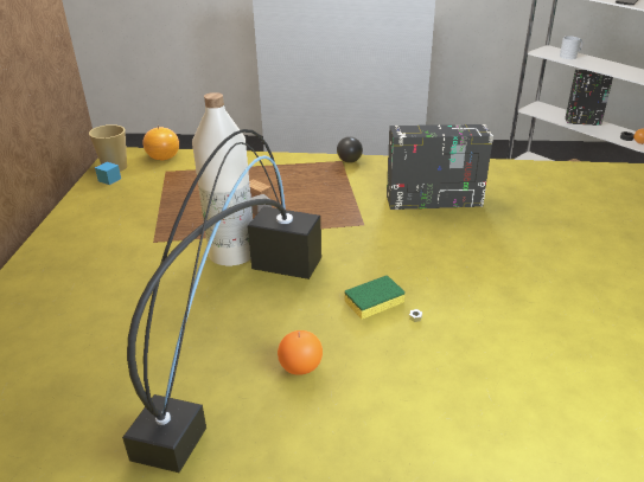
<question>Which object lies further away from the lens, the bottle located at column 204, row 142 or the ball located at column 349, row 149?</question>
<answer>The ball.</answer>
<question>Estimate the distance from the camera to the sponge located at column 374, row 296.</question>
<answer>Approx. 103.7 cm.</answer>
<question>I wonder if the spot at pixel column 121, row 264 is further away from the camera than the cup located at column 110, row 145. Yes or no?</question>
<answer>No.</answer>
